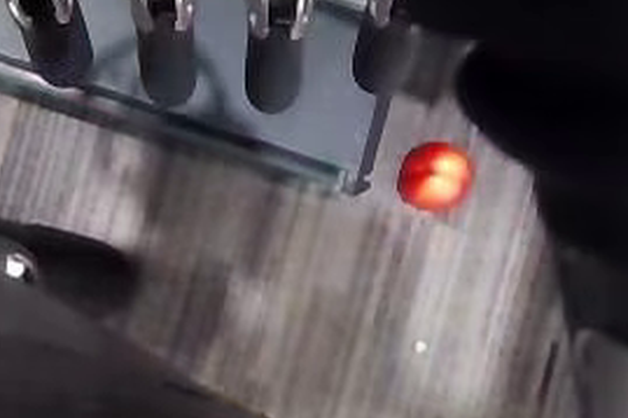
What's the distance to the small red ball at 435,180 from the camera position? 53.6 centimeters
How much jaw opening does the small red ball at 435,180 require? 5.4 centimeters
